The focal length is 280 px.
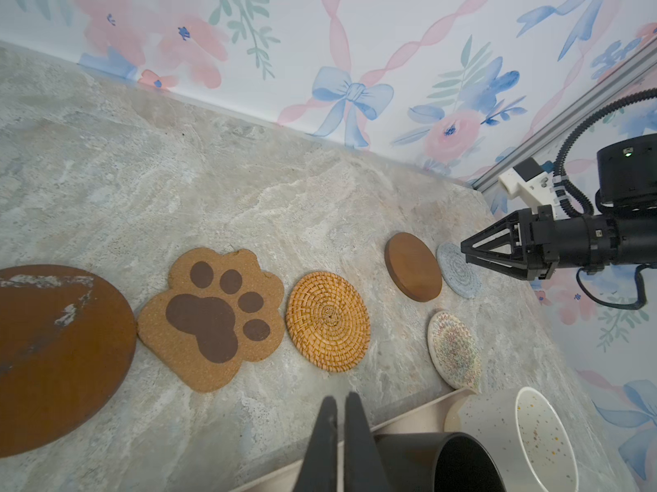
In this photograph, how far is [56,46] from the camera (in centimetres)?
30.8

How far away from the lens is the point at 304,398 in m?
0.259

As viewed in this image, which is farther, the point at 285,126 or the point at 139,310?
the point at 285,126

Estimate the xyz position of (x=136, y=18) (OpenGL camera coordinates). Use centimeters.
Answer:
(-20.3, 22.6, -30.4)

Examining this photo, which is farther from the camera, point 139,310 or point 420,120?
point 420,120

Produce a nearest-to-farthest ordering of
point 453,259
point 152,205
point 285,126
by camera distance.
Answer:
point 152,205, point 285,126, point 453,259

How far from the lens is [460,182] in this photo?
756 mm

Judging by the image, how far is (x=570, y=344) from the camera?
605 millimetres

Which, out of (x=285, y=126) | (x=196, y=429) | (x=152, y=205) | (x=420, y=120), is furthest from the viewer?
(x=420, y=120)

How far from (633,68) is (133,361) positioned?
90.5 centimetres

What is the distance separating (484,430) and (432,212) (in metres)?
0.374

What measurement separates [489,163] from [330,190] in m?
0.532

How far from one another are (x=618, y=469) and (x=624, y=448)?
0.093m

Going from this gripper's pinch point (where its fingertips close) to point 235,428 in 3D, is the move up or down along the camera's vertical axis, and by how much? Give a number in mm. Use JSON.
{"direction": "down", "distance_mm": 84}

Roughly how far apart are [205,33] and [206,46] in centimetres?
1.3

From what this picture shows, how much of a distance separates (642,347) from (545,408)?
444 mm

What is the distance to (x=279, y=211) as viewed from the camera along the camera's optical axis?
347 mm

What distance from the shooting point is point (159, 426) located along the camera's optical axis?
7.85 inches

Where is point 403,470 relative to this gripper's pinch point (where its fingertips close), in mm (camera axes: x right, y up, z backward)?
(53, -100, -104)

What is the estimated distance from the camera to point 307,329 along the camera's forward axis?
28.5 cm

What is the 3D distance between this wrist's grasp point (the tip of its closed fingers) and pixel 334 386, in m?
0.202

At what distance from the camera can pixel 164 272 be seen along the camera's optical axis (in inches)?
9.77

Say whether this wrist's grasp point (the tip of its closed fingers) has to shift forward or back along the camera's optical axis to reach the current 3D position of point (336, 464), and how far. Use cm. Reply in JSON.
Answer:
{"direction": "back", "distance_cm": 2.8}

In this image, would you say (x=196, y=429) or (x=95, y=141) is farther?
(x=95, y=141)

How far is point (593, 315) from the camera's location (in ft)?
1.886

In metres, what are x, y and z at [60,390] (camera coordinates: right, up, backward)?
(-0.168, -0.085, -0.177)

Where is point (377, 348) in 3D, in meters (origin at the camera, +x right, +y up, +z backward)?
(0.059, -0.115, -0.325)
